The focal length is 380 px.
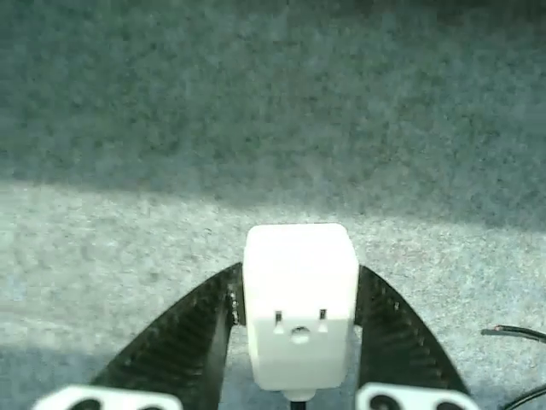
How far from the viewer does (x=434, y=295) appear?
236 millimetres

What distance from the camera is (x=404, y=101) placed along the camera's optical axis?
22.7 cm

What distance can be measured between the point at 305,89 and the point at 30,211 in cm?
16.7

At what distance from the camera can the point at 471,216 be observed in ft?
0.773

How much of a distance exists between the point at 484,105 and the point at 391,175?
0.232 ft

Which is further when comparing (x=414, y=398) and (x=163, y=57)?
(x=163, y=57)

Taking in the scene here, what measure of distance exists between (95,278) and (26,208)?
53 mm

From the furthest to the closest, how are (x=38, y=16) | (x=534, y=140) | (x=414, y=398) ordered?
(x=534, y=140), (x=38, y=16), (x=414, y=398)

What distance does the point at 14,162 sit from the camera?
21.0cm

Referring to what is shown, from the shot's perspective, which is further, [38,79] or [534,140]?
[534,140]

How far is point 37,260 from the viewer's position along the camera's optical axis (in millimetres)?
214

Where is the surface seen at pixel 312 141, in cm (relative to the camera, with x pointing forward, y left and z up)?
(22.4, -1.7, 3.7)

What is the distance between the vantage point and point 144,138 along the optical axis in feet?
0.705

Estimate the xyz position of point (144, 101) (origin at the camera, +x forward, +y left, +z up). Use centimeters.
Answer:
(21.4, 7.7, 5.8)

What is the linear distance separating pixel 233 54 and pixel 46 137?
0.112 meters

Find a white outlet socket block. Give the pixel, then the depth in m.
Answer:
(299,307), 0.114 m

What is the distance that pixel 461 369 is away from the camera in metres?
0.240

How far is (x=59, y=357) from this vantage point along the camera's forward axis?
0.715 ft
